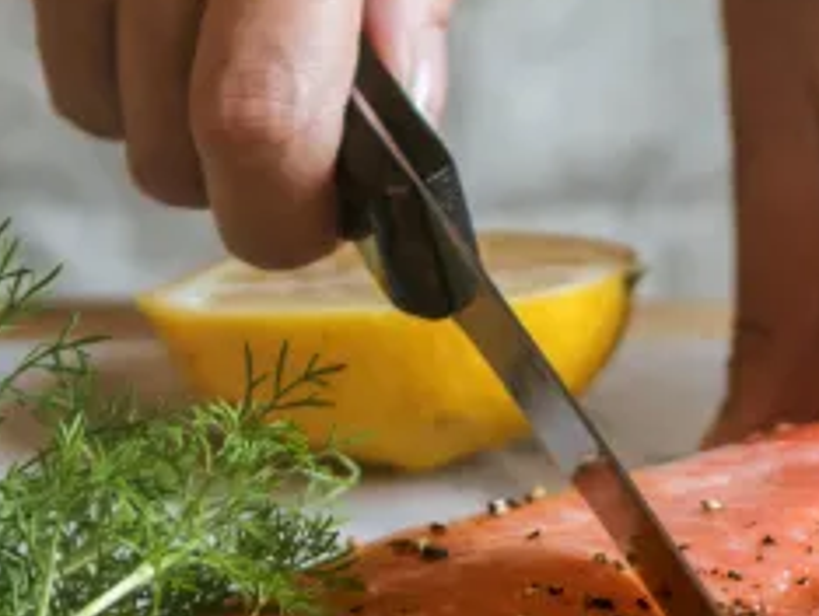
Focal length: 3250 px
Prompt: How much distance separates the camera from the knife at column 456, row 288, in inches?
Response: Approx. 19 inches

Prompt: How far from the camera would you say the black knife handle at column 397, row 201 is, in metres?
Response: Approx. 0.48 metres

